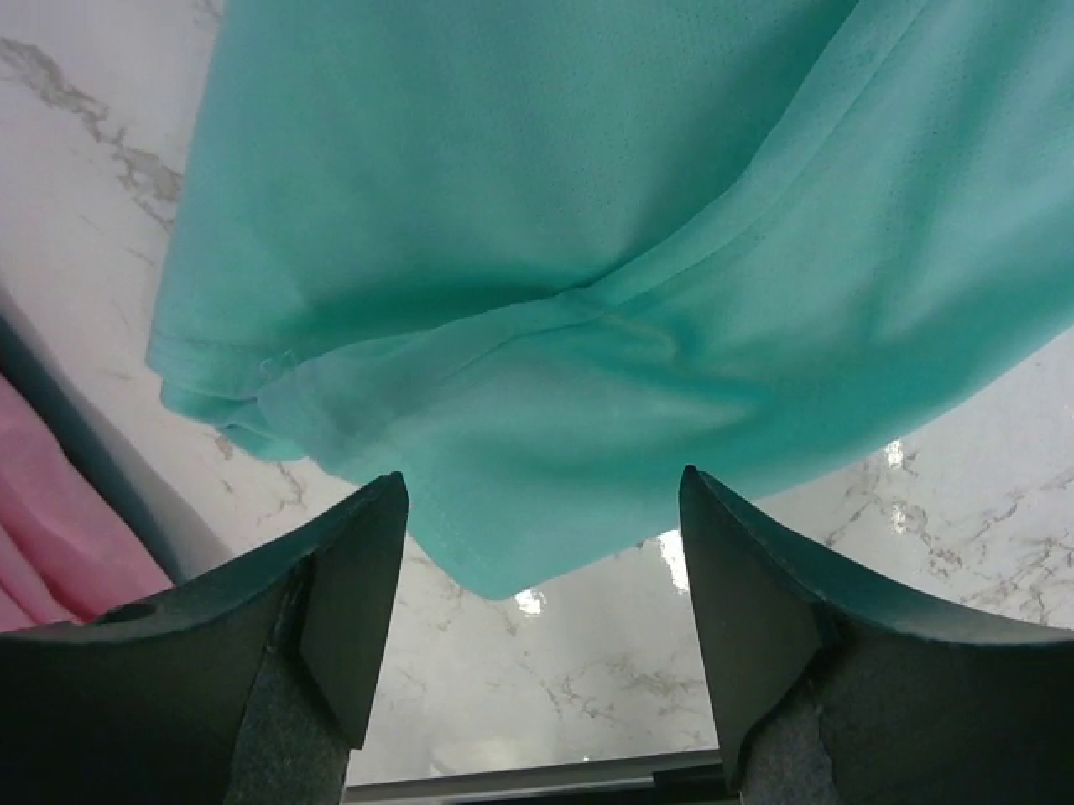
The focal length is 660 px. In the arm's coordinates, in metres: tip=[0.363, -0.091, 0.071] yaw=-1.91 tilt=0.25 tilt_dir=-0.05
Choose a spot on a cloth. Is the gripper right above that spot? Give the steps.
Cloth: at (72, 562)
Spot straight below the gripper: (548, 405)
Offset right in the picture ≈ -0.157 m
Offset up in the picture ≈ -0.064 m
Picture right, in the arm's axes = (cos(yaw), sin(yaw)) = (cos(-1.91), sin(-1.91)) = (-0.333, -0.943)
Picture up, in the arm's axes = (-sin(yaw), cos(yaw)) = (0.943, -0.333)
Move = offset right · picture right + offset up · picture up = -0.157 · (-0.333, -0.943) + (-0.064) · (0.943, -0.333) = (-0.008, 0.169) m
Target = tip + move = (0.363, -0.091) + (-0.008, 0.169) = (0.355, 0.078) m
Distance to move = √((-0.008)² + 0.169²) = 0.169 m
Lined up (within 0.02 m)? 0.169 ≥ 0.02, so no
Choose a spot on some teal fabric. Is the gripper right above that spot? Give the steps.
Teal fabric: at (542, 255)
Spot straight below the gripper: (548, 405)
Offset right in the picture ≈ -0.003 m
Offset up in the picture ≈ 0.031 m
Picture right, in the arm's axes = (cos(yaw), sin(yaw)) = (cos(-1.91), sin(-1.91)) = (-0.333, -0.943)
Picture up, in the arm's axes = (-sin(yaw), cos(yaw)) = (0.943, -0.333)
Move = offset right · picture right + offset up · picture up = -0.003 · (-0.333, -0.943) + 0.031 · (0.943, -0.333) = (0.030, -0.007) m
Target = tip + move = (0.363, -0.091) + (0.030, -0.007) = (0.393, -0.098) m
Distance to move = √(0.030² + (-0.007)²) = 0.031 m
Lined up (within 0.02 m)? 0.031 ≥ 0.02, so no
